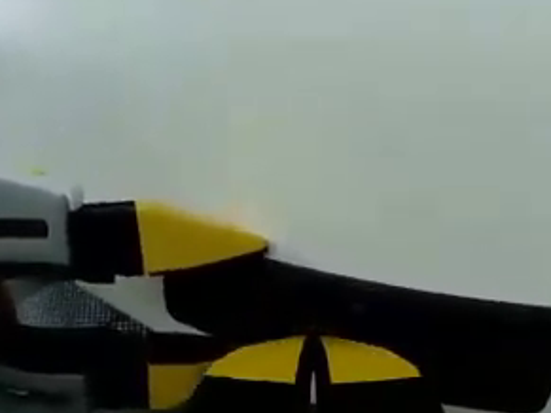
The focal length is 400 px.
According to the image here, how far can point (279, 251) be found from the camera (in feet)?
0.50

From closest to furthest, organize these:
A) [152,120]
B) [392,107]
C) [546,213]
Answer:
[546,213], [392,107], [152,120]

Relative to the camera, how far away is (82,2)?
0.706 ft

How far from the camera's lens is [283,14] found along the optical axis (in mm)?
143

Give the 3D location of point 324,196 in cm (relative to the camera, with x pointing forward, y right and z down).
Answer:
(14.2, 1.7, -0.4)

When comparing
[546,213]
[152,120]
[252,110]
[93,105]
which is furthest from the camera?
[93,105]

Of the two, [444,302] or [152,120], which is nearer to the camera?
[444,302]

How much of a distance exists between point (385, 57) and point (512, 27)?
0.04m

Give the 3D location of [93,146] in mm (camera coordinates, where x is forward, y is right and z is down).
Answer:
(210, -104, -31)

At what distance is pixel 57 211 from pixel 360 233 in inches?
3.87

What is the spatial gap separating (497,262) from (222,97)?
0.400ft

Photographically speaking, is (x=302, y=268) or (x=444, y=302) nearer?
(x=444, y=302)

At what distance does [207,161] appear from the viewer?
16.7 cm

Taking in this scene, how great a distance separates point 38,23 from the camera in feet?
0.81

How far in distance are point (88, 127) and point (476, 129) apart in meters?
0.20

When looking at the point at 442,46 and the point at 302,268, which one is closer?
the point at 442,46

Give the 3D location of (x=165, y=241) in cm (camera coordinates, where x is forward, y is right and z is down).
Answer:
(11.9, -3.3, 1.1)

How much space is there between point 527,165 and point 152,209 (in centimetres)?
11.5

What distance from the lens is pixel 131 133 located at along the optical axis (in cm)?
19.1

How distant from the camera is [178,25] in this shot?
0.17 meters

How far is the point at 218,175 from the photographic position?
165 millimetres

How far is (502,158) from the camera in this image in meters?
0.11

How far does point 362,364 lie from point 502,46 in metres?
0.10
